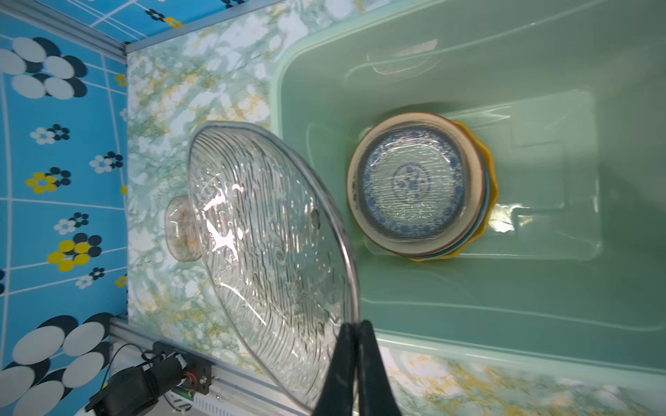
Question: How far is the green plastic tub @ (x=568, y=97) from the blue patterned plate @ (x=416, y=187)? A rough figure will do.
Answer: 214 millimeters

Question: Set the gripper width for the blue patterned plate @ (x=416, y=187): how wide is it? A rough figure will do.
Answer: 172 millimeters

